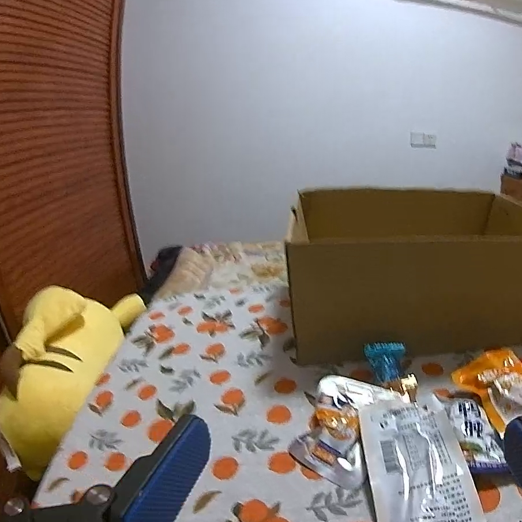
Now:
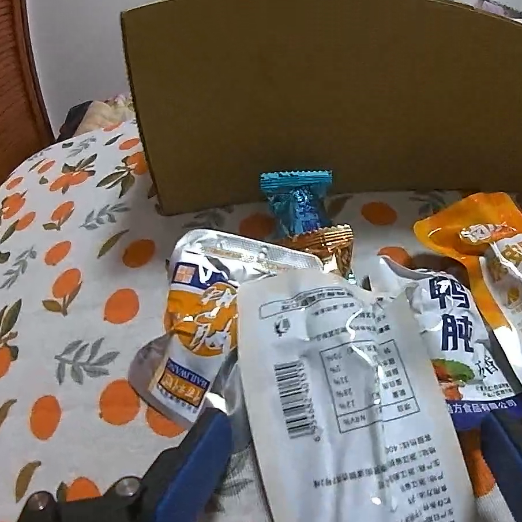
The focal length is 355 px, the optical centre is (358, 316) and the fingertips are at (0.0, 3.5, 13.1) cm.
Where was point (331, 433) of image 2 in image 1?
[407, 470]
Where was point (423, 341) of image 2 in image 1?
[454, 432]
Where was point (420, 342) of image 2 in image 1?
[453, 433]
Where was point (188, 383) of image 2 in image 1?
[329, 453]
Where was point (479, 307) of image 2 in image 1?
[488, 416]
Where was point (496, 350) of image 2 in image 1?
[497, 438]
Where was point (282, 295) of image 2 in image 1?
[383, 410]
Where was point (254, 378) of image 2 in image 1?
[370, 448]
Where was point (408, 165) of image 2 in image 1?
[451, 336]
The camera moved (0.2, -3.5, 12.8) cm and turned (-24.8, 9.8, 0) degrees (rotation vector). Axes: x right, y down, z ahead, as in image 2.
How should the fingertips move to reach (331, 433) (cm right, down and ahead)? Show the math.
Same point in image 1: (407, 470)
Lens distortion: too large to triangulate
Estimated depth: about 10.4 cm
Right of the camera: about -0.8 cm
Down from the camera: about 3.6 cm
Offset = (right, down, depth) - fingertips = (-0.8, 3.6, 10.4) - (0.0, 3.5, 13.1) = (-0.8, 0.1, -2.7) cm
Between the fingers? maybe
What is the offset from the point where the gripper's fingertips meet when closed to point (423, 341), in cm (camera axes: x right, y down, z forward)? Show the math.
Same point in image 1: (454, 432)
Lens distortion: too large to triangulate
Estimated depth: about 13.1 cm
Right of the camera = (x - centre x) * depth / focal length = (423 - 358) * 13.1 / 355 = 2.4 cm
Down from the camera = (y - centre y) * depth / focal length = (341 - 316) * 13.1 / 355 = 0.9 cm
Offset = (right, down, depth) - fingertips = (2.4, 0.9, 13.1) - (0.0, 3.5, 13.1) = (2.4, -2.6, 0.0) cm
Between the fingers? no
